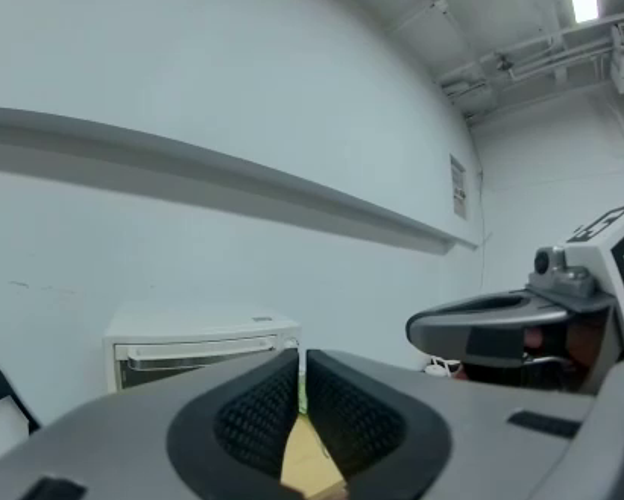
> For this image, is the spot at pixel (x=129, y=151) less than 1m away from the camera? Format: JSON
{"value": true}
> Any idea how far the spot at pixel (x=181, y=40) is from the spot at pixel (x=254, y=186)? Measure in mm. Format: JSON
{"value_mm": 657}
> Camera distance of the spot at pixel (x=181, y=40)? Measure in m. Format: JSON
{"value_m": 0.574}
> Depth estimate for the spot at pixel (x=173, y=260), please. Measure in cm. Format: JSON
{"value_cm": 74.3}
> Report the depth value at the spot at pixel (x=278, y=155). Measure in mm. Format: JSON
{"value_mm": 825}
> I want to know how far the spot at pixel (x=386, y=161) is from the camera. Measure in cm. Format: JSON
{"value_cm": 125.6}
